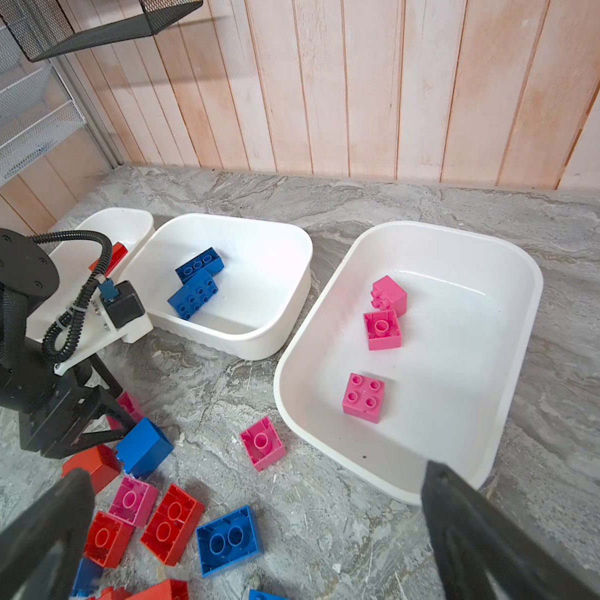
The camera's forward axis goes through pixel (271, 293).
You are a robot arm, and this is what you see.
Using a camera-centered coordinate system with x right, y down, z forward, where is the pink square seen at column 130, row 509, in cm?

(-10.9, 18.4, 30.5)

